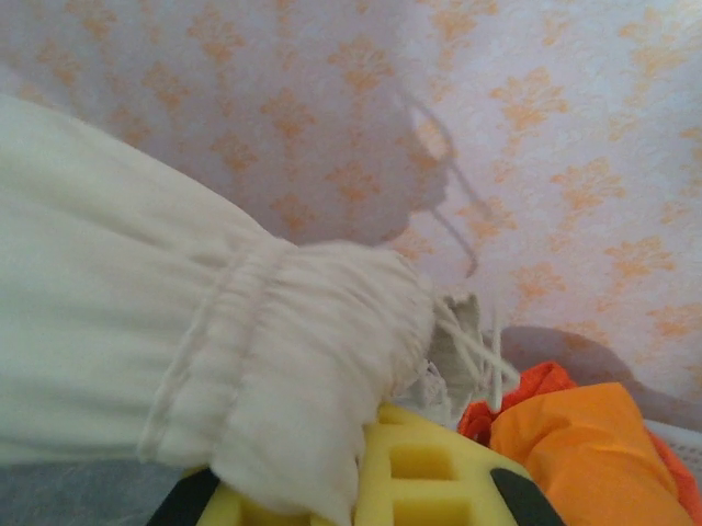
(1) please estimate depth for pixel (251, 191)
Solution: About 509 mm
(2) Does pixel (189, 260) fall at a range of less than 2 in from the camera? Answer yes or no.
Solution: No
